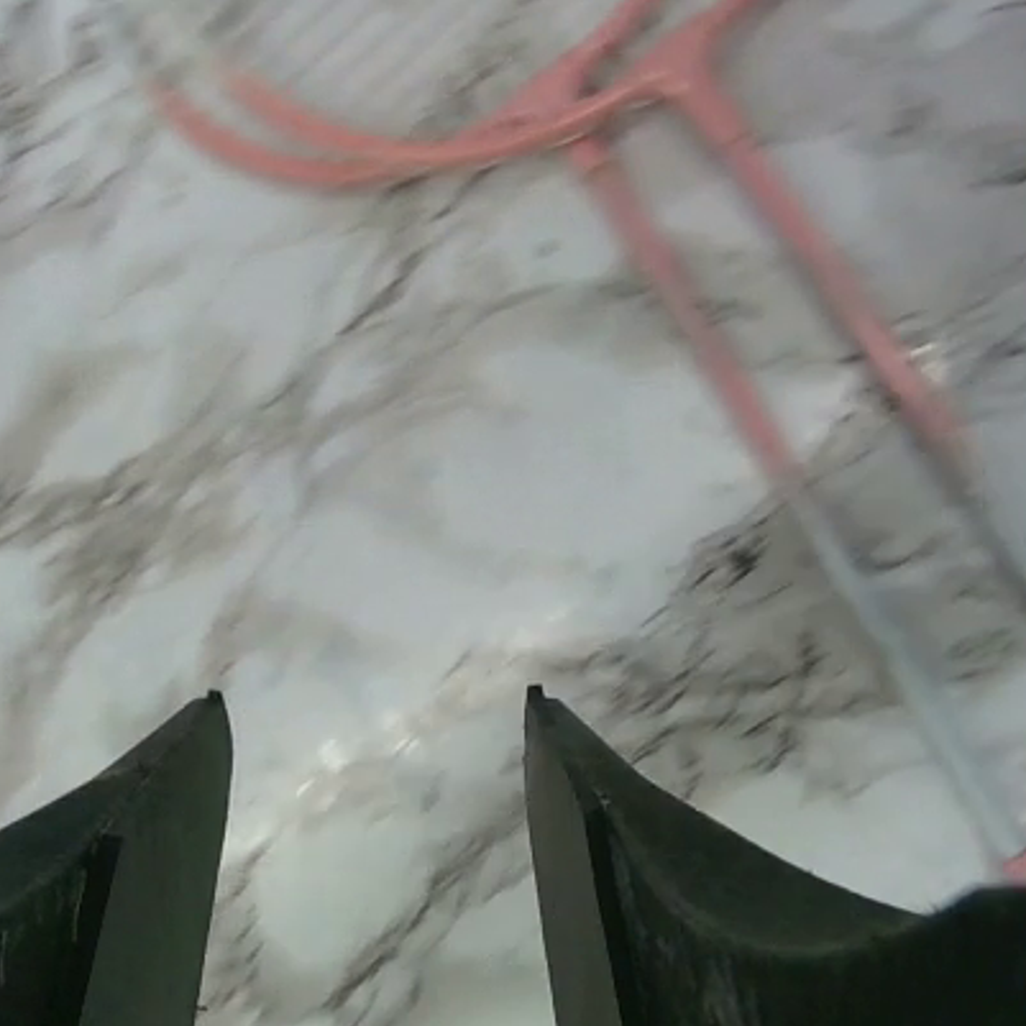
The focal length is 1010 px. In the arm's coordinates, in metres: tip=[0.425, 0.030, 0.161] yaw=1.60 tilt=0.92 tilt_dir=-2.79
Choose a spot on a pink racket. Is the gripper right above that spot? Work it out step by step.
Pink racket: at (559, 111)
Going straight down, the gripper lands at: (583, 655)
Offset right in the image ~ -0.002 m
Offset up in the image ~ 0.143 m
Image right, in the arm's axes = (cos(yaw), sin(yaw)) = (cos(1.60), sin(1.60)) = (-0.029, 1.000)
Image up, in the arm's axes = (-sin(yaw), cos(yaw)) = (-1.000, -0.029)
Move = offset right * image right + offset up * image up = -0.002 * (-0.029, 1.000) + 0.143 * (-1.000, -0.029) = (-0.143, -0.006) m
Target = tip + move = (0.425, 0.030) + (-0.143, -0.006) = (0.282, 0.024) m
Length of the move = sqrt((-0.143)**2 + (-0.006)**2) = 0.143 m
Lined up (within 0.02 m)? 0.143 >= 0.02, so no
